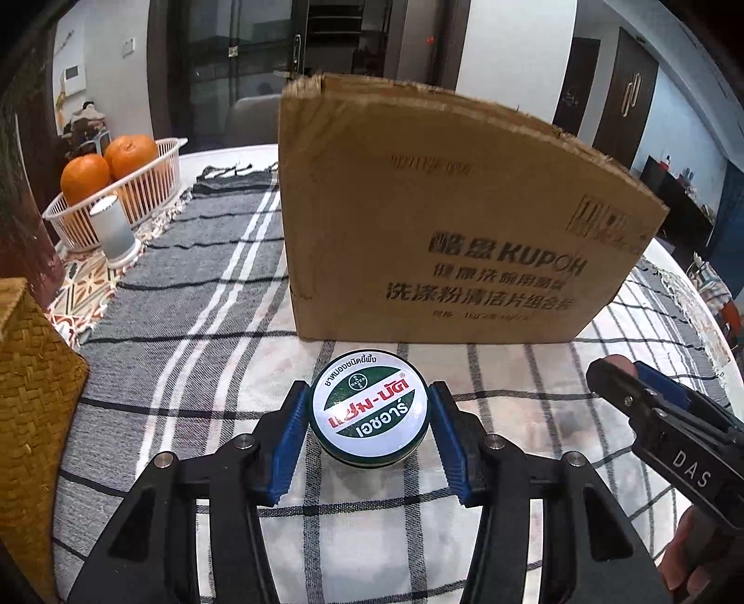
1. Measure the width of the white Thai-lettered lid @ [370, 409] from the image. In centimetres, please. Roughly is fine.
The white Thai-lettered lid @ [370, 409] measures 5cm across.
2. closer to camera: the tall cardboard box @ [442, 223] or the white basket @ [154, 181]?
Between the tall cardboard box @ [442, 223] and the white basket @ [154, 181], the one closer to the camera is the tall cardboard box.
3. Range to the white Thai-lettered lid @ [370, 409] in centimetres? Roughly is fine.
Looking through the camera, the white Thai-lettered lid @ [370, 409] is about 10cm away.
